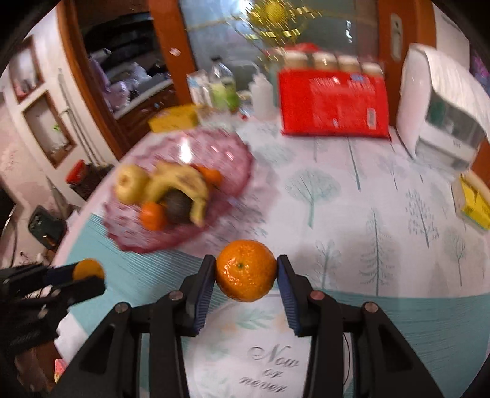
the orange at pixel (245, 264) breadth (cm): 4
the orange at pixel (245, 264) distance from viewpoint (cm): 10
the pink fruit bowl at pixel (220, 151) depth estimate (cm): 34
